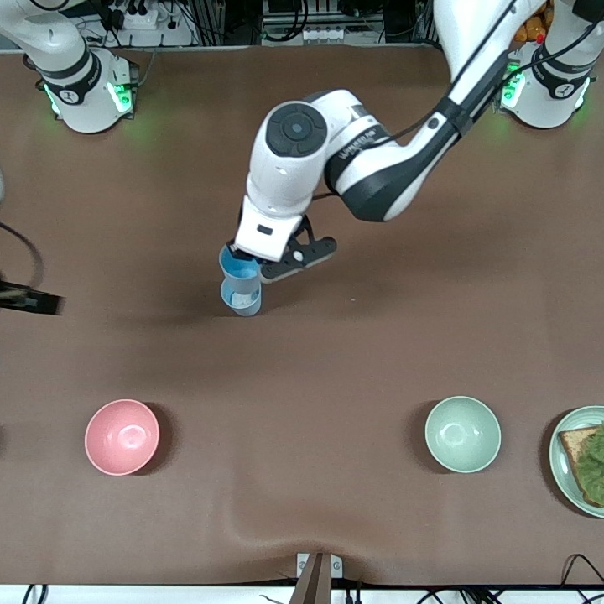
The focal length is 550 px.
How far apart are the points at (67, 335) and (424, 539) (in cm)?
78.6
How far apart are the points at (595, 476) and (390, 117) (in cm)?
84.8
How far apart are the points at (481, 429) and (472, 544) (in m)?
0.199
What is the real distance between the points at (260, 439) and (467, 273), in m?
0.536
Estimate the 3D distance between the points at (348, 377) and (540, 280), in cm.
44.5
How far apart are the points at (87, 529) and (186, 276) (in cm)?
50.9
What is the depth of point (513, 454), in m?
1.010
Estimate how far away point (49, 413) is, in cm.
106.2
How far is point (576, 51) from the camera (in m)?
1.058
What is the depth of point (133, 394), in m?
1.072
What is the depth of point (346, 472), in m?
1.008
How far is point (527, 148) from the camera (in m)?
1.241
